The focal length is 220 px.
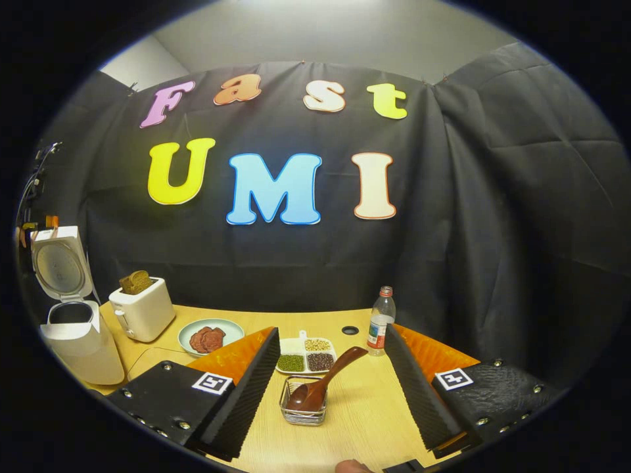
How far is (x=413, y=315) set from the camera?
707mm

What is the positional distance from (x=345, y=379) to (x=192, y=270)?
684mm

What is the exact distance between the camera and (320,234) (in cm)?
76.3

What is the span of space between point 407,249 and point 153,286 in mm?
907

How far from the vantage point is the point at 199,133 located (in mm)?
689

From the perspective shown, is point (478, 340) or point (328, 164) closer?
point (478, 340)

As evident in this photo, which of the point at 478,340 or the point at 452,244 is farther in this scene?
the point at 452,244

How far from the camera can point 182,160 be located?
0.69 metres

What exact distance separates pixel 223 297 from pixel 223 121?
81.5 centimetres

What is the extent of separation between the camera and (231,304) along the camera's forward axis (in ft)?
2.43

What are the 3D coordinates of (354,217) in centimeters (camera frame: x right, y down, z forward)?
(14.4, -8.2, 77.3)

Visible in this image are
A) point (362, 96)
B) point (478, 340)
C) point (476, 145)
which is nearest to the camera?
point (478, 340)

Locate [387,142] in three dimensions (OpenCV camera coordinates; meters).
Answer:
(0.298, -0.456, 0.778)

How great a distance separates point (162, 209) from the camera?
687 mm

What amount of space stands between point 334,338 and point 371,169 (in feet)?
2.24

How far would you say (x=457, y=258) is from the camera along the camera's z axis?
2.038 ft

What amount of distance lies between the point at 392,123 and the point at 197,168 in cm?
85.0

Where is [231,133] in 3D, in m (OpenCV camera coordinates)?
(-0.343, -0.467, 0.709)

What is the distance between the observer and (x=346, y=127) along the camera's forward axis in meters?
0.76

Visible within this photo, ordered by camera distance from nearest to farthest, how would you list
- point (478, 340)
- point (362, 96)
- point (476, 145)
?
point (478, 340) → point (476, 145) → point (362, 96)

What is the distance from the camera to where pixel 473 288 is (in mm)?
528

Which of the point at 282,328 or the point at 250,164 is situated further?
the point at 250,164

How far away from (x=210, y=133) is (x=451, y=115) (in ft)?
3.60
